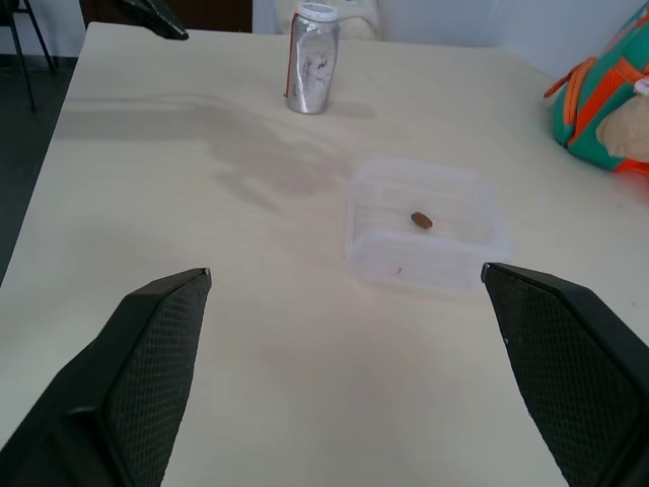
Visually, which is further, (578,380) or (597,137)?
(597,137)

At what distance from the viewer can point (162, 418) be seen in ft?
0.23

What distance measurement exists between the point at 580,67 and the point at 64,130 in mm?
630

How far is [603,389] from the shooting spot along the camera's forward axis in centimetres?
6.2

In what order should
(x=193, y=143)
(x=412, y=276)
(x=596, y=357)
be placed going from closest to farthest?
(x=596, y=357) < (x=412, y=276) < (x=193, y=143)

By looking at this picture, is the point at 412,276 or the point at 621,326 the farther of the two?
the point at 412,276

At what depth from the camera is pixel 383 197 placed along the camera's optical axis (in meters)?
0.37

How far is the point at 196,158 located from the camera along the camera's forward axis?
377 mm

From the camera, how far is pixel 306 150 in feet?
1.36

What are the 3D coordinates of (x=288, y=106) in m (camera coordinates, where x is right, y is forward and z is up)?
(-0.034, 0.481, 0.157)

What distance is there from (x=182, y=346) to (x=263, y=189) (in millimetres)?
284

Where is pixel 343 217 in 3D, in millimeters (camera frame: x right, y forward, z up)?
(22, 341, 17)

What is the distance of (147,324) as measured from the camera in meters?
0.07

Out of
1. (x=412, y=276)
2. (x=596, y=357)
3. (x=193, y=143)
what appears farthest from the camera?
(x=193, y=143)

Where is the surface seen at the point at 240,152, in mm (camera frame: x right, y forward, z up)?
(-75, 395, 83)

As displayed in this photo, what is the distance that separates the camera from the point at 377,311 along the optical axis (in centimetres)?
26.6

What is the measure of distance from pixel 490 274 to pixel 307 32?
0.40 meters

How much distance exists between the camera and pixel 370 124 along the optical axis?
48.6cm

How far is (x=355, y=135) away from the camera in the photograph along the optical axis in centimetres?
45.8

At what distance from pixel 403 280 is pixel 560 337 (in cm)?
21.9

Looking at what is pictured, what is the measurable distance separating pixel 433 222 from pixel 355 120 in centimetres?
20.0

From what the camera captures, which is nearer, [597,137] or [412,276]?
[412,276]

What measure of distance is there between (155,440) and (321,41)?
436mm
